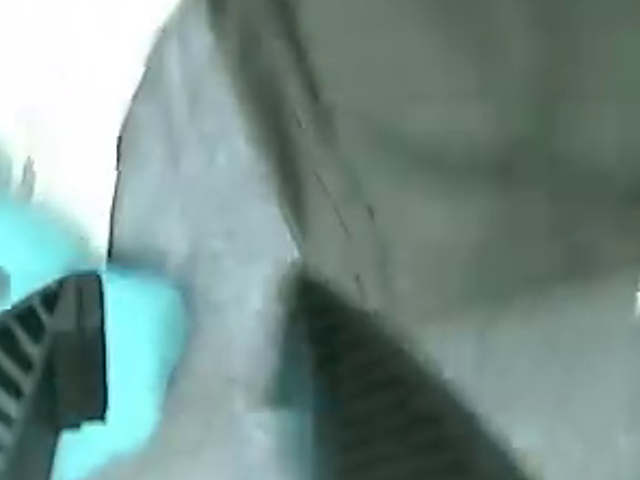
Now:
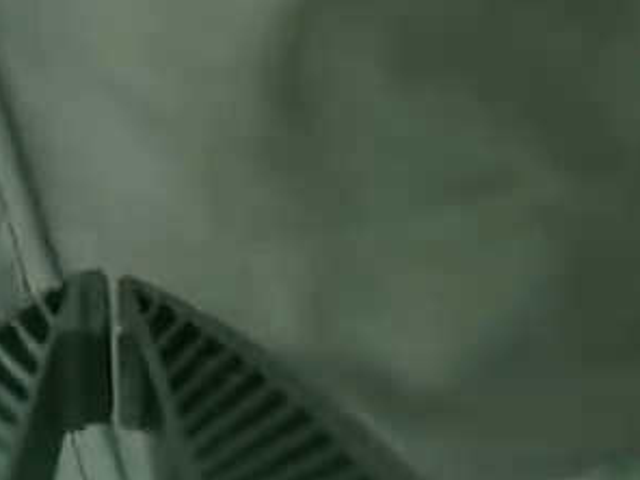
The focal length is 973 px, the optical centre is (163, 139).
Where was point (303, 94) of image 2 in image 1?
out of view
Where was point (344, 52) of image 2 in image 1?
out of view
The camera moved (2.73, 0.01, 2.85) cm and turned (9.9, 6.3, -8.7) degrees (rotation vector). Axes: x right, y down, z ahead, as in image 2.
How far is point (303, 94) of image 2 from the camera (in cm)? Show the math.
Match in image 1: out of view, so can't triangulate
Depth by eye ≈ 20.9 cm
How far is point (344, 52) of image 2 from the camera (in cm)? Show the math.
Match in image 1: out of view, so can't triangulate
Depth by eye ≈ 20.9 cm
